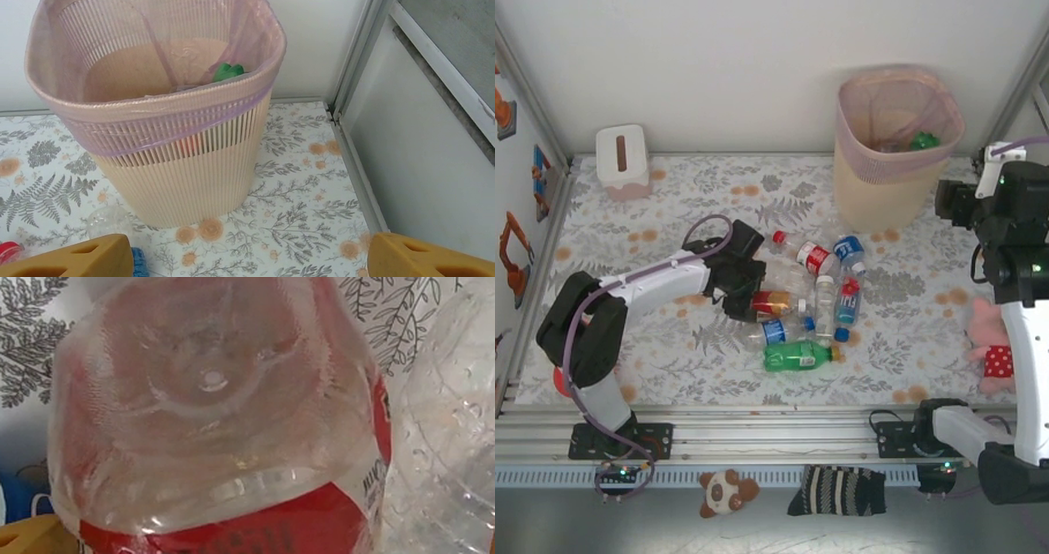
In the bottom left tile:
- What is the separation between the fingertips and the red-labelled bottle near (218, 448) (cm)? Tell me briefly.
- Measured from the fingertips, the red-labelled bottle near (218, 448) is 2.4 centimeters away.
